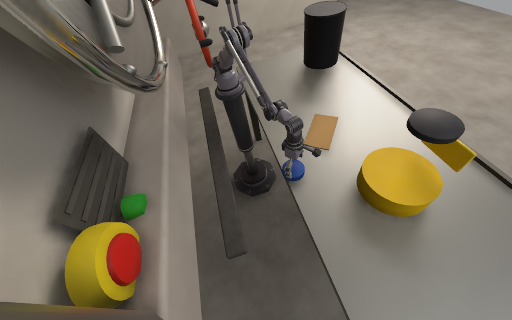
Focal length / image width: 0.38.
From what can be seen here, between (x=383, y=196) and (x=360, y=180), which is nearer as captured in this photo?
(x=383, y=196)

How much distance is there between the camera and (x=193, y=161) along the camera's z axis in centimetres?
206.3

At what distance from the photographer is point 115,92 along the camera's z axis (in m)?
0.86

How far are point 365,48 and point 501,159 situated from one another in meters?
2.06

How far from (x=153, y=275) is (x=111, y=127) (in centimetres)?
55.8

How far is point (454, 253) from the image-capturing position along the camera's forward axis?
63.0cm

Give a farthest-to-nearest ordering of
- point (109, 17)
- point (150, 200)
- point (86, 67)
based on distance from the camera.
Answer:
point (150, 200) > point (109, 17) > point (86, 67)

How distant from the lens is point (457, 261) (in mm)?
616

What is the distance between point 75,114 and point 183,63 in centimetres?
331.3

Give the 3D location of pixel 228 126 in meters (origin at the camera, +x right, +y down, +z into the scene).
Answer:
(-0.309, -0.377, 2.308)

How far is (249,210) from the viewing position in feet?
5.39

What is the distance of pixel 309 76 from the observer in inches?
52.42

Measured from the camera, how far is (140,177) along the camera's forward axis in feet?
2.28

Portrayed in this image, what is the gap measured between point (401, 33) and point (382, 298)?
12.171 feet

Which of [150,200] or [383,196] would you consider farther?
[383,196]

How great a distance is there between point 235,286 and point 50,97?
1330mm

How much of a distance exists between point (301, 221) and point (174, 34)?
352.1cm

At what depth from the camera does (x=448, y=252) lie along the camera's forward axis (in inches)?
24.95

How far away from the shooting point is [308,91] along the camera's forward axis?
4.056 feet

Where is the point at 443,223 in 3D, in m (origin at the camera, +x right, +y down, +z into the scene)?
(0.626, 0.212, 0.685)

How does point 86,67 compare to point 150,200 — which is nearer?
point 86,67

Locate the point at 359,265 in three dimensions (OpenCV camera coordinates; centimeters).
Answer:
(32.7, 33.3, 64.9)

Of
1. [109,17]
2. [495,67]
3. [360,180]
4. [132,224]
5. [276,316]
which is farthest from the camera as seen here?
[495,67]
